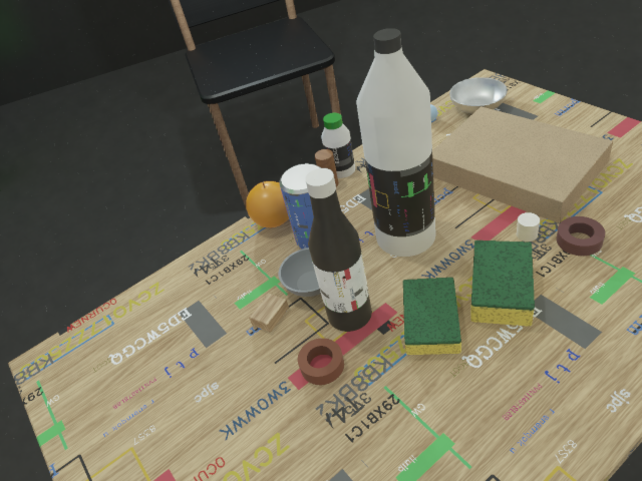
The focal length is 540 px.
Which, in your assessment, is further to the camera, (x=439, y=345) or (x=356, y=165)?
(x=356, y=165)

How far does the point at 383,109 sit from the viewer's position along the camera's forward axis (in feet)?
2.048

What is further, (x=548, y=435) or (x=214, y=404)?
(x=214, y=404)

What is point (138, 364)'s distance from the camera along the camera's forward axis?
727 mm

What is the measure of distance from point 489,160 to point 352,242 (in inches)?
13.50

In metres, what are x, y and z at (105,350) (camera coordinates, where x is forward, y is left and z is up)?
(0.755, 0.299, -0.153)

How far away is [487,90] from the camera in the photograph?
1036 mm

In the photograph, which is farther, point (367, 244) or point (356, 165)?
point (356, 165)

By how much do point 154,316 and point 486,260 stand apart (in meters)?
0.468

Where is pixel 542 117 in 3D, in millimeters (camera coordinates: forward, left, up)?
(965, -393, 218)

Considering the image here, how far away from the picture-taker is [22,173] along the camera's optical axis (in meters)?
2.420

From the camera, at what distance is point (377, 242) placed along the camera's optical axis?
2.649ft

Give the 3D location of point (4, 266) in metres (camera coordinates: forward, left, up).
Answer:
(1.967, 1.146, -0.093)

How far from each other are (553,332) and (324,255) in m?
0.293

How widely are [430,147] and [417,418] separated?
1.072ft

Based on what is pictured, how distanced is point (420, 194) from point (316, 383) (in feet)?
0.901

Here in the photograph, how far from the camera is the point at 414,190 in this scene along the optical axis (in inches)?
27.62

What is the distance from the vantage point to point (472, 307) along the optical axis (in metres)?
0.662

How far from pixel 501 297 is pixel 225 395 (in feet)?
1.172

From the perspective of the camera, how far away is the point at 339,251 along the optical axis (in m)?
0.608

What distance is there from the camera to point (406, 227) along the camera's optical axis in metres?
0.743

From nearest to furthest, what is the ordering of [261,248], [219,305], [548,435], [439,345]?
[548,435]
[439,345]
[219,305]
[261,248]

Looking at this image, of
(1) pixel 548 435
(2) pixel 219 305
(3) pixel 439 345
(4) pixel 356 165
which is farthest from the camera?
(4) pixel 356 165
